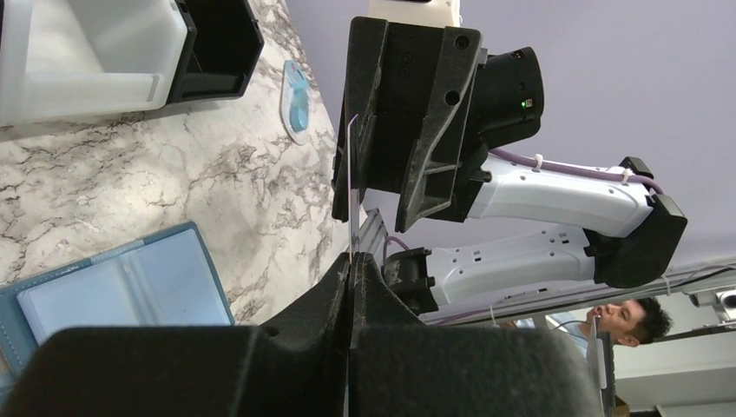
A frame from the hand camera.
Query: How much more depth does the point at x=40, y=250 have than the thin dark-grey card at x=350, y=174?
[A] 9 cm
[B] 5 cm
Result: B
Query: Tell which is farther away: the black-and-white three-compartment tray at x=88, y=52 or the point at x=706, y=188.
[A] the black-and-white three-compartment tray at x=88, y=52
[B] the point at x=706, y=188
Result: B
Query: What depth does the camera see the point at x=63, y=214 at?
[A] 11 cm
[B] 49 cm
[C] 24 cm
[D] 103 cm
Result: C
